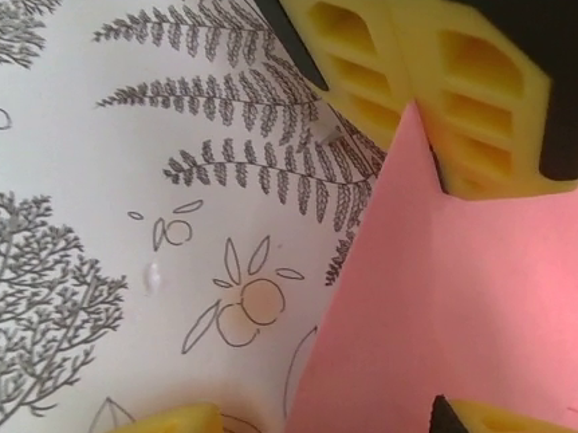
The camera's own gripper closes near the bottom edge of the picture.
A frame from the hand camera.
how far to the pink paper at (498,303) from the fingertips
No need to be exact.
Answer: about 6 cm
